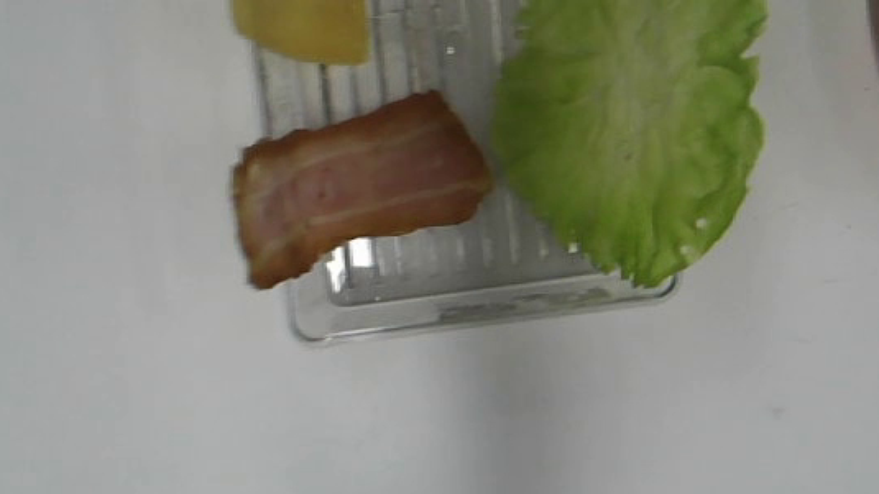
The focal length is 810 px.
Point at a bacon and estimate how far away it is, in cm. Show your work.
Position in the image: (396, 171)
Edge pixels: (335, 125), (372, 235)
Span in pixels = √((372 - 335)² + (235 - 125)²) = 116 px
True span ≈ 4.2 cm
Depth = focal length · true span / span in pixels = 810 · 4.2 / 116 = 29.3 cm
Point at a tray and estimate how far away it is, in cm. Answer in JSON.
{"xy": [498, 266], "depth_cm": 31.6}
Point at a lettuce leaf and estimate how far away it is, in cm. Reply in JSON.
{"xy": [630, 132], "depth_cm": 27.5}
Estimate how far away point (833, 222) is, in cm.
31.6
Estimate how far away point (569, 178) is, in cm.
29.7
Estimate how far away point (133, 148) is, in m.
0.306
